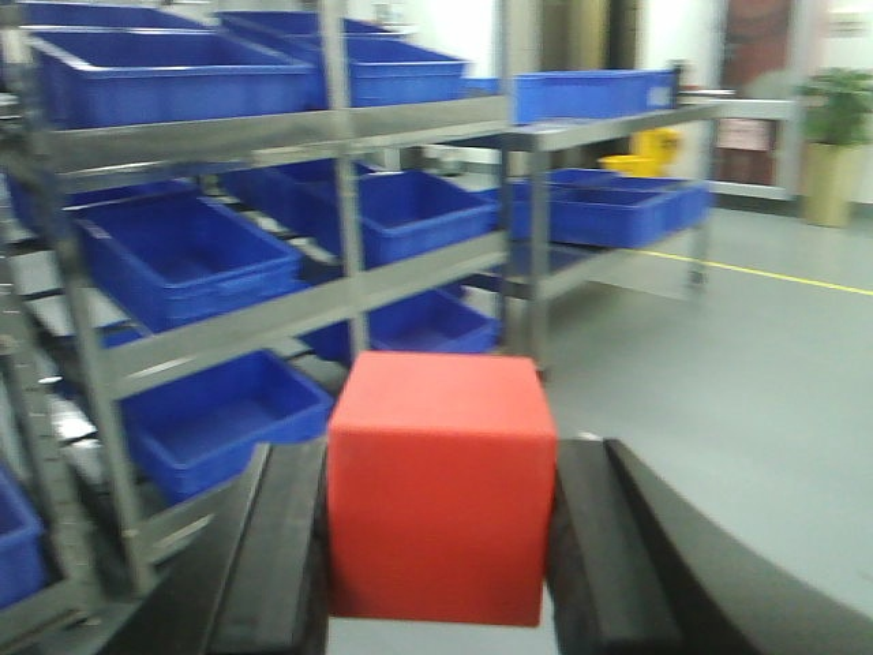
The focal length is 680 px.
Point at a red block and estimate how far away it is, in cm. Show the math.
Pixel: (438, 493)
Endpoints: (433, 622), (446, 353)
Span in pixels = sqrt((446 - 433)^2 + (622 - 353)^2) = 269 px
Actual span: about 4.2 cm
Distance from the camera = focal length * actual span / span in pixels = 680 * 4.2 / 269 = 10.6 cm
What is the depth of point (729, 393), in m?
2.256
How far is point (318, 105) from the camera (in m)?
1.508
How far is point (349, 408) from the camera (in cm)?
9.8
